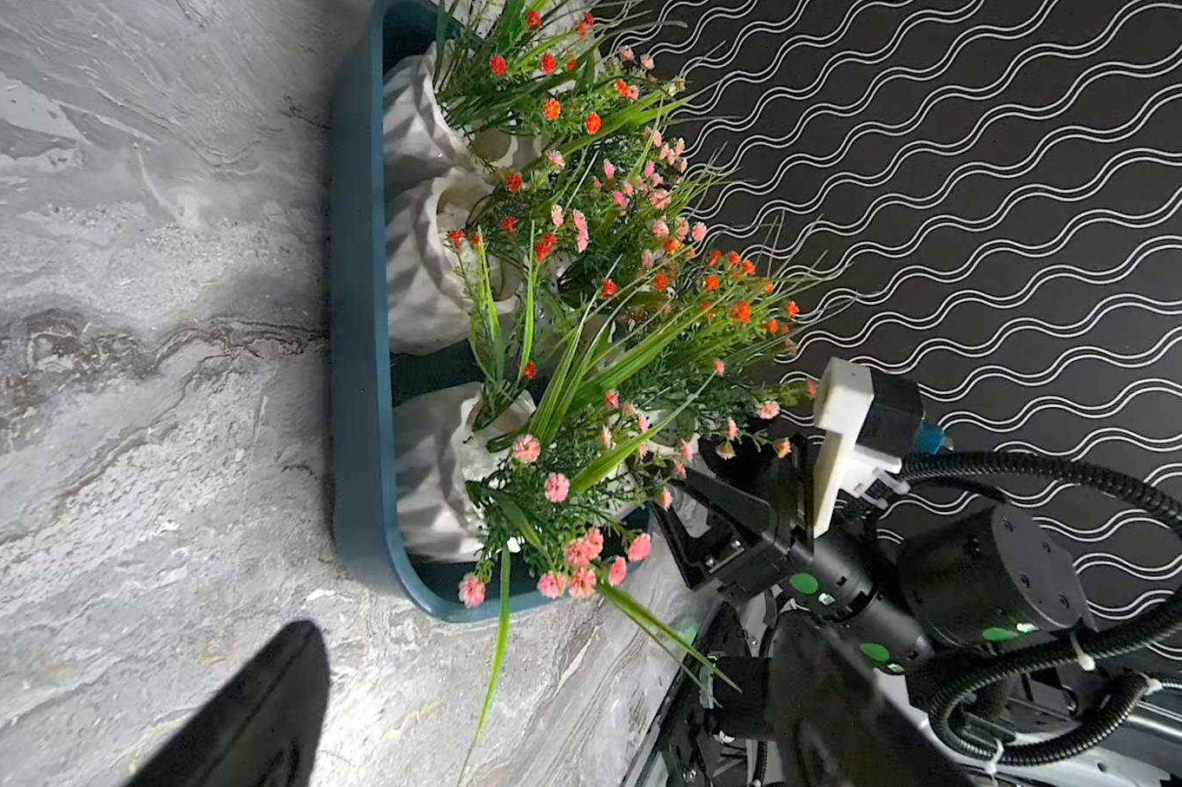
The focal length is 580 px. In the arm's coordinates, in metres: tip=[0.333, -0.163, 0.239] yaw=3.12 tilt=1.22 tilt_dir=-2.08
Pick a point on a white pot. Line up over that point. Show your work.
White pot: at (441, 456)
Spot straight below the gripper: (83, 667)
Offset right in the picture ≈ 0.100 m
Offset up in the picture ≈ 0.085 m
Picture right, in the arm's axes = (cos(yaw), sin(yaw)) = (cos(3.12), sin(3.12)) = (-1.000, 0.022)
Picture up, in the arm's axes = (-sin(yaw), cos(yaw)) = (-0.022, -1.000)
Move = offset right × picture right + offset up × picture up = 0.100 × (-1.000, 0.022) + 0.085 × (-0.022, -1.000) = (-0.102, -0.083) m
New position = tip + move = (0.333, -0.163) + (-0.102, -0.083) = (0.231, -0.246) m
Length of the move = √((-0.102)² + (-0.083)²) = 0.132 m
Lined up to begin with (within 0.02 m)? 0.132 ≥ 0.02, so no
